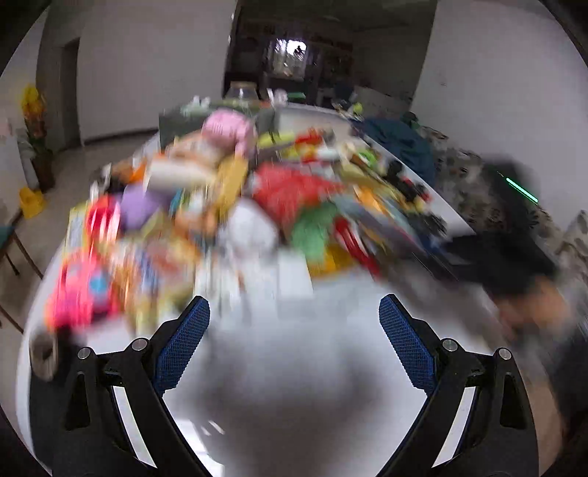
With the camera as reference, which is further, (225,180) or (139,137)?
(139,137)

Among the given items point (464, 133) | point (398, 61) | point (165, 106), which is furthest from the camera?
point (398, 61)

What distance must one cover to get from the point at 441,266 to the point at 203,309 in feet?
0.61

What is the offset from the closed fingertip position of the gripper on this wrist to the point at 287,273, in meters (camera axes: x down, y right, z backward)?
(-0.001, -0.006, -0.083)

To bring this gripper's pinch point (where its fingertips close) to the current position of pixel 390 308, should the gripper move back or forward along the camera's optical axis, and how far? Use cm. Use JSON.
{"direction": "back", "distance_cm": 2.7}

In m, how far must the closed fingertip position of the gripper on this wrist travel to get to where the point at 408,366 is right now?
0.08

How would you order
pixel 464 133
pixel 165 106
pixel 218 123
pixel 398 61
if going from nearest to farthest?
pixel 218 123 → pixel 464 133 → pixel 165 106 → pixel 398 61

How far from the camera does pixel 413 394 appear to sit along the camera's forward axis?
0.15 m

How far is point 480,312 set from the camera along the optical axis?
23.4 cm

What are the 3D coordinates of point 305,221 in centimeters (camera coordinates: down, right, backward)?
(-1.7, 1.1, -22.6)

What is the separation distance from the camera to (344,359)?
17.5cm

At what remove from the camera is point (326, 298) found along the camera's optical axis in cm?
22.4

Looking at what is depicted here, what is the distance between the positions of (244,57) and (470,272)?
5.07m

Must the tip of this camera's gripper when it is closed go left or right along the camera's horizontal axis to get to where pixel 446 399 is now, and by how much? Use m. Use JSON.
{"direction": "right", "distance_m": 0.045}

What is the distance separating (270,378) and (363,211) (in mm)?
184

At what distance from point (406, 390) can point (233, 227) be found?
9.11 inches

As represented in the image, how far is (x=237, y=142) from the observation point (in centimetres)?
23.5

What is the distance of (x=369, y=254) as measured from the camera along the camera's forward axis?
0.26 meters

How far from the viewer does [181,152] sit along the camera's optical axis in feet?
0.74

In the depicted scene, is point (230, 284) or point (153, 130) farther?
point (153, 130)

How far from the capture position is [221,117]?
0.22m

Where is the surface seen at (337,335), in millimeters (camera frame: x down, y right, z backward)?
(90, 40, -193)

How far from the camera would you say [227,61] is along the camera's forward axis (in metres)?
2.25

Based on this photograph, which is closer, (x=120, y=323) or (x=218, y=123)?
(x=120, y=323)

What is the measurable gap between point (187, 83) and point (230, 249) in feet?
10.23

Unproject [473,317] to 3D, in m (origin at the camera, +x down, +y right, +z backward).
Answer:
(0.110, 0.249, -0.226)

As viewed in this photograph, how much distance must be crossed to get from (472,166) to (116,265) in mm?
1777
